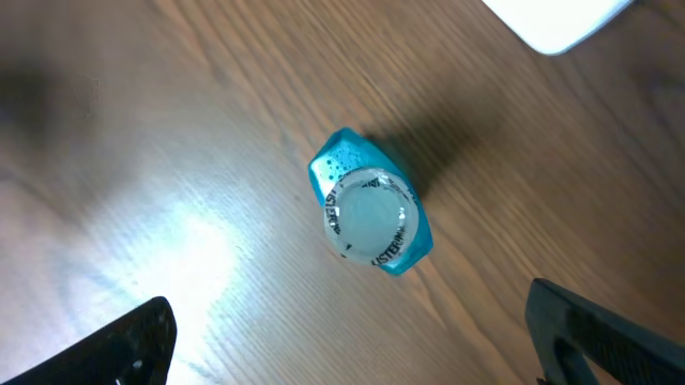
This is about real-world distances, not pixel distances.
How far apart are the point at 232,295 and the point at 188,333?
55mm

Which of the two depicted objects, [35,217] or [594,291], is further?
[35,217]

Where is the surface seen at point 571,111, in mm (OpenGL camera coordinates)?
(178, 61, -265)

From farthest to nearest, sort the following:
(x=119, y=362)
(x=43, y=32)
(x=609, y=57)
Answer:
(x=43, y=32)
(x=609, y=57)
(x=119, y=362)

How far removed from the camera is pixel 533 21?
233 mm

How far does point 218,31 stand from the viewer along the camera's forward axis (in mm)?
281

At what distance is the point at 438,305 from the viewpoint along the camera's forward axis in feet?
0.932

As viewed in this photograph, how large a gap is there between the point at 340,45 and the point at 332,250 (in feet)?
0.544

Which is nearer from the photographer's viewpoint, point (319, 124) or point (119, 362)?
point (119, 362)

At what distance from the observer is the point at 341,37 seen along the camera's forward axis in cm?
27.5

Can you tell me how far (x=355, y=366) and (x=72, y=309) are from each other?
260 millimetres

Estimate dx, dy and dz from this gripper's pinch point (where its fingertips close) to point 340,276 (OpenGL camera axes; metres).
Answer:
(0.001, -0.036, -0.194)

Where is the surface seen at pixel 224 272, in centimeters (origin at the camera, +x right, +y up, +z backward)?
(-9.9, -7.0, -29.7)

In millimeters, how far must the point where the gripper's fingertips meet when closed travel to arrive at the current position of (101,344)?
54

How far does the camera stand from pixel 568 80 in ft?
0.864

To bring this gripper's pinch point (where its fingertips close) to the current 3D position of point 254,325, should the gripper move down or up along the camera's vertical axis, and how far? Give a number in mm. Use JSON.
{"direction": "down", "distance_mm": 81}

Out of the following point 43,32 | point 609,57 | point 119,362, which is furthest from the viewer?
point 43,32

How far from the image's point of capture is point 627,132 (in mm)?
262

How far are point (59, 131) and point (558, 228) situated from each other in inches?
16.72

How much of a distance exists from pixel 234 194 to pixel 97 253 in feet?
0.454

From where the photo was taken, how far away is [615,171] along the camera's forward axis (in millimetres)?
265

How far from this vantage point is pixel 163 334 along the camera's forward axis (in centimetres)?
8.9

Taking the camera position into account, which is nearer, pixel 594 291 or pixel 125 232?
pixel 594 291

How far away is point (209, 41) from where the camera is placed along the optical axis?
283 millimetres

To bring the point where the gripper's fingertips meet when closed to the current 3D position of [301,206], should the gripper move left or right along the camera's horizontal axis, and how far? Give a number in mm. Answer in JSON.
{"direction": "left", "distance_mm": 31}

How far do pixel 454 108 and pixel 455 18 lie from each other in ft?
0.225

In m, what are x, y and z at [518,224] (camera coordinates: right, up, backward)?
(0.142, -0.026, -0.274)
